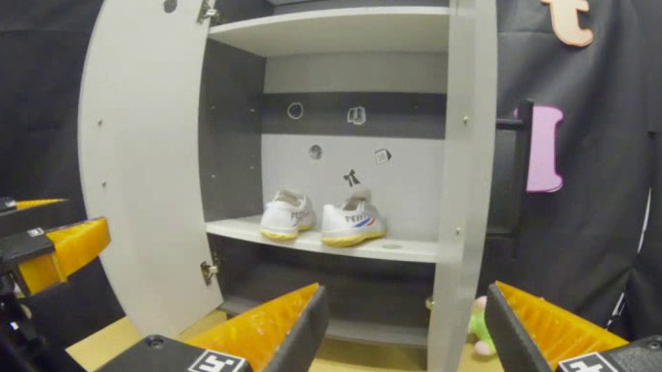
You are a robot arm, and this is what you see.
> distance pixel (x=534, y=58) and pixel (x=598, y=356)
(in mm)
Around 1033mm
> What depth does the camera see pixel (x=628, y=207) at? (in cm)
Around 70.5cm
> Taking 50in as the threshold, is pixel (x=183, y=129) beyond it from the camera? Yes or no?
No
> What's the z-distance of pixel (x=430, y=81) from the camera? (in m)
Around 0.669m
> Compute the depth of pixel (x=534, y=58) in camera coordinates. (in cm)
Around 75.3cm
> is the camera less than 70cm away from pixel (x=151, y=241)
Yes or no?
Yes
